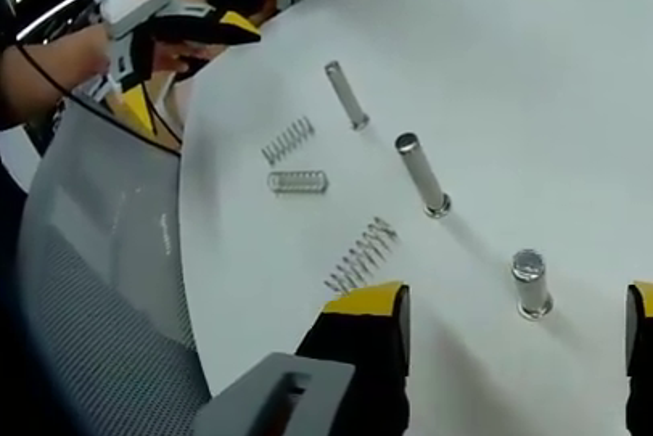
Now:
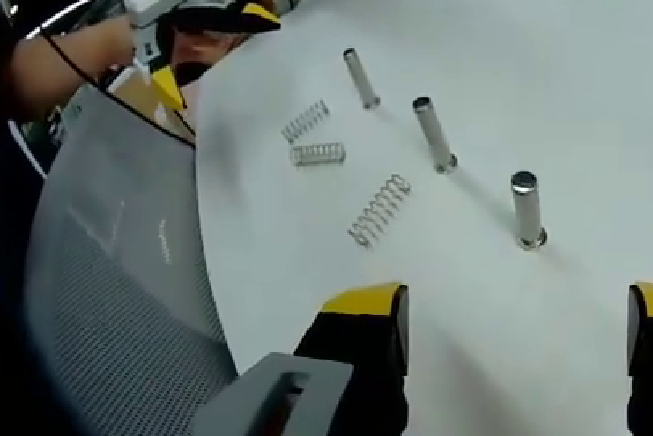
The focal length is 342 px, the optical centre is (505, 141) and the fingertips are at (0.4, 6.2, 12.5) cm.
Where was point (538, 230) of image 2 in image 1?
[541, 302]
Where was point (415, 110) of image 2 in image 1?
[399, 150]
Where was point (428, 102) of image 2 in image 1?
[415, 140]
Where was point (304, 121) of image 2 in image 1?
[287, 140]
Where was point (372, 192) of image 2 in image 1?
[354, 233]
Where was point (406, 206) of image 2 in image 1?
[391, 255]
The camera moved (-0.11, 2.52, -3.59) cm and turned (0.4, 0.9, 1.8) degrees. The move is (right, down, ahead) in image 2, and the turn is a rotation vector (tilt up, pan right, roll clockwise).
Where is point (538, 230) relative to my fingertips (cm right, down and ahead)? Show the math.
Same point in image 1: (541, 302)
Lens distortion: too large to triangulate
Depth by eye ≈ 17.8 cm
Right of the camera ≈ 1.7 cm
Down from the camera ≈ 4.8 cm
From the fingertips = (right, down, depth) - fingertips = (1.7, 4.8, 17.8) - (0.4, 6.2, 12.5) = (1.3, -1.4, 5.3) cm
Would the fingertips close on that exact spot? no
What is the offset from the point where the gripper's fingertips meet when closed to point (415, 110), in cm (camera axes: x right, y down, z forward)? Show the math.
Same point in image 1: (399, 150)
Lens distortion: small
With the camera's turn undone = (399, 150) rotated by (-0.4, -0.9, -1.8) degrees = (393, 156)
Disparity in y = 156 - 110 = 46 px
Pixels from centre = 156 - 141 = 15 px
Depth = (focal length * move down - pixels from centre * move ahead) / disparity = (342 * 2.52 - 15 * (-3.59)) / 46 = (861.84 - (-53.85)) / 46 = 915.69 / 46 = 19.9 cm
Right of the camera ≈ -5.4 cm
Down from the camera ≈ -1.9 cm
From the fingertips = (right, down, depth) - fingertips = (-5.4, -1.9, 19.9) - (0.4, 6.2, 12.5) = (-5.8, -8.1, 7.4) cm
Would the fingertips close on that exact spot? no
